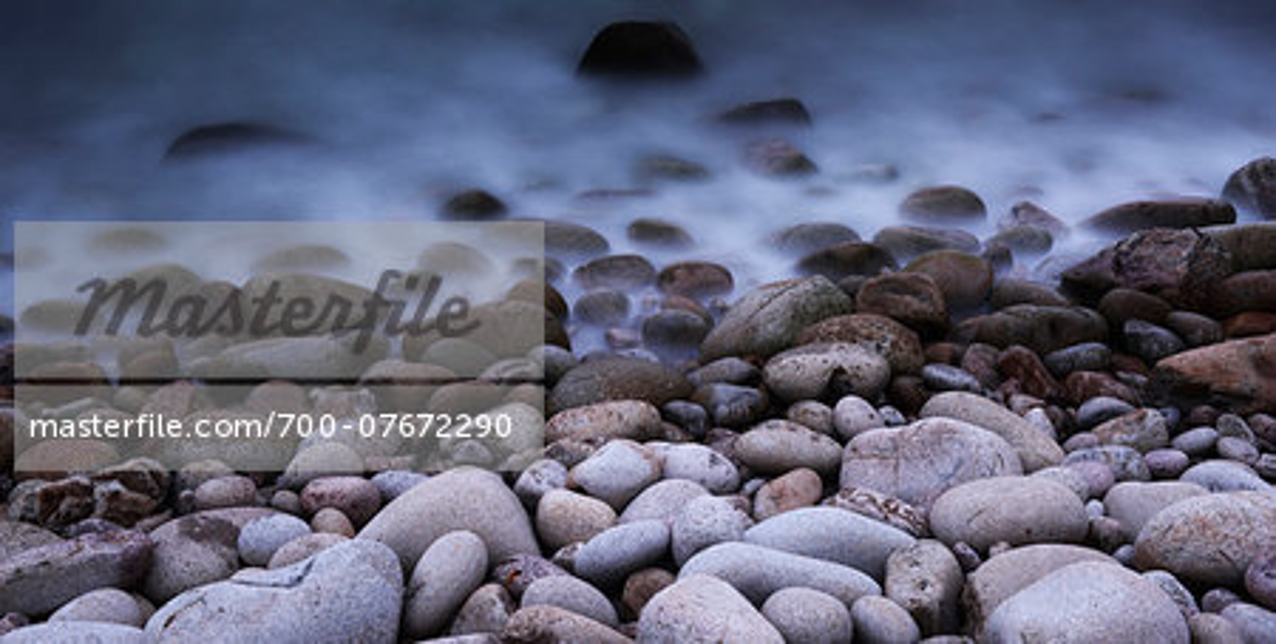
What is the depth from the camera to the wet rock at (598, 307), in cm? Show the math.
Edge pixels: (573, 307), (630, 307)
Real span parallel to the image plane ≈ 22.6 cm
Span in pixels = 630 - 573 = 57 px
Focal length ≈ 990 px
Distance from the camera = focal length * real span / span in pixels = 990 * 22.6 / 57 = 392.5 cm
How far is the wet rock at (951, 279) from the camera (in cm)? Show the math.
Edge pixels: (903, 270), (993, 270)
Real span parallel to the image plane ≈ 34.5 cm
Span in pixels = 993 - 903 = 90 px
Distance from the camera = focal length * real span / span in pixels = 990 * 34.5 / 90 = 379.5 cm
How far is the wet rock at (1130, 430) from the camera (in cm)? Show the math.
Edge pixels: (1098, 442), (1167, 422)
Real span parallel to the image plane ≈ 20.3 cm
Span in pixels = sqrt((1167 - 1098)^2 + (442 - 422)^2) = 72 px
Distance from the camera = focal length * real span / span in pixels = 990 * 20.3 / 72 = 279.1 cm
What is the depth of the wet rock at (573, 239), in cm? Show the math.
Edge pixels: (544, 240), (609, 244)
Real span parallel to the image plane ≈ 28.7 cm
Span in pixels = sqrt((609 - 544)^2 + (244 - 240)^2) = 65 px
Distance from the camera = focal length * real span / span in pixels = 990 * 28.7 / 65 = 437.1 cm
